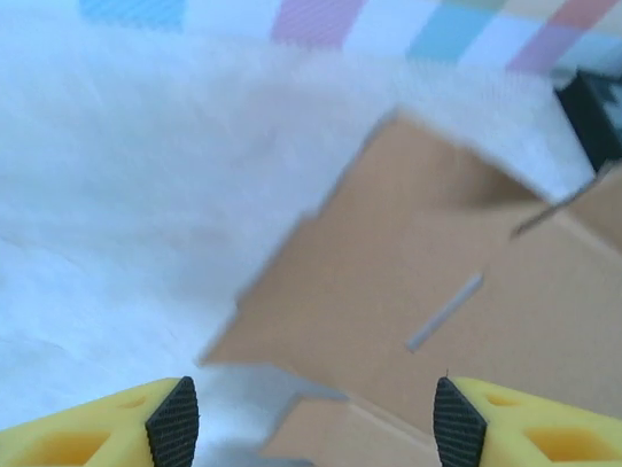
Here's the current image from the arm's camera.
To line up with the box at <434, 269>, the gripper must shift right.
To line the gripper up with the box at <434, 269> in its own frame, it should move 2.3 in right and 1.6 in down.
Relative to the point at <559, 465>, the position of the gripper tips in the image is higher.
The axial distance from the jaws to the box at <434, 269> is 4.8 in.
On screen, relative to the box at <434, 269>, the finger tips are lower.
